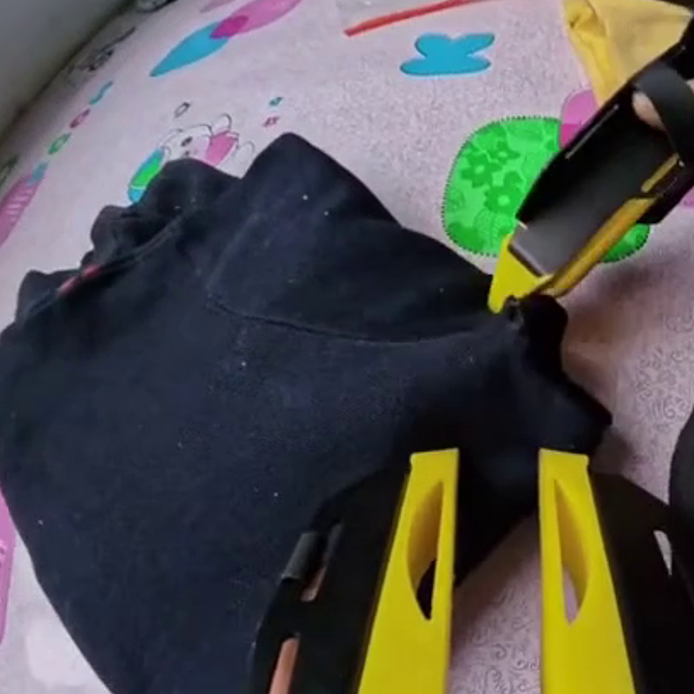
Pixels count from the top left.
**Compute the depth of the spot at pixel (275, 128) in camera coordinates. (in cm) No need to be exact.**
46 centimeters

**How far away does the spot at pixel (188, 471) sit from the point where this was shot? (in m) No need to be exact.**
0.24 meters

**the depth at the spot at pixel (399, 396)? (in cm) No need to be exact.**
21 centimeters

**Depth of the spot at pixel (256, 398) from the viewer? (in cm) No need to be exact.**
24 centimeters

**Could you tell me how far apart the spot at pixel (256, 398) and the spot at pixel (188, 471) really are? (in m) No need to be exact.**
0.05 meters

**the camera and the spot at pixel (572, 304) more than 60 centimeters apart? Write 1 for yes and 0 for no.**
0

